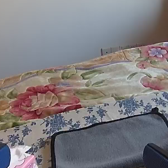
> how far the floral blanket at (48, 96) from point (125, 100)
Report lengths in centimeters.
30.7 centimeters
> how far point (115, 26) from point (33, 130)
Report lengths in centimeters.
141.0 centimeters
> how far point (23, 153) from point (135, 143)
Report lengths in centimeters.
24.2 centimeters
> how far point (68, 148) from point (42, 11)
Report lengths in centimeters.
137.3 centimeters
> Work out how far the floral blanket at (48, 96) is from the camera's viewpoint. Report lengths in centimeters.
78.3 centimeters
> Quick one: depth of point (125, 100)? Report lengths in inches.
24.7 inches
